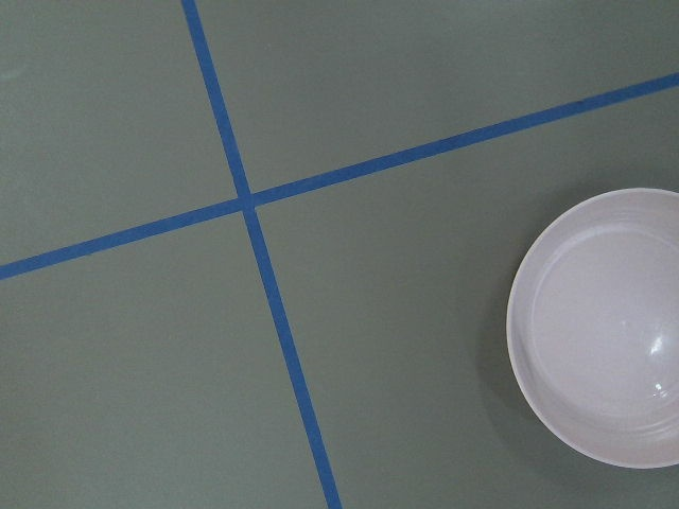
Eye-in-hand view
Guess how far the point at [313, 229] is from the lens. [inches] 14.9 in
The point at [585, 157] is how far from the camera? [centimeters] 38.4 cm
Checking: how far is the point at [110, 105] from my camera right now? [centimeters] 37.8 cm
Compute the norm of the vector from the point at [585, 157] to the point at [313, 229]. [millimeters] 219 mm
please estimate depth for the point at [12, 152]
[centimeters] 37.6 cm
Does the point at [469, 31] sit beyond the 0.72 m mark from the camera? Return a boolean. false
